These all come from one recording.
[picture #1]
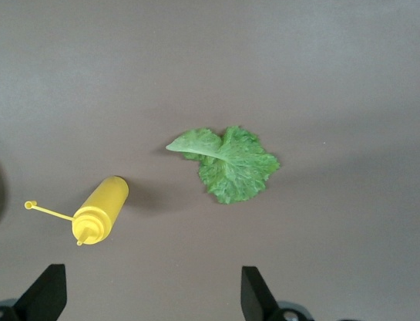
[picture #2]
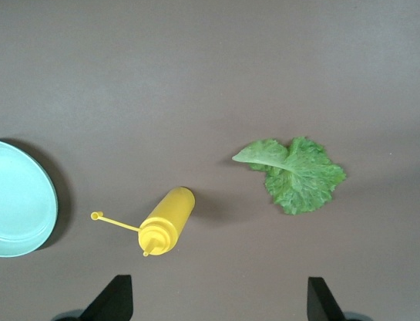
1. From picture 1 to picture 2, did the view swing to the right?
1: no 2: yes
1
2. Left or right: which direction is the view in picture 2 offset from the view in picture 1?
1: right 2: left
2
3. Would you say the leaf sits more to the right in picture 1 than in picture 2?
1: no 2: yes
1
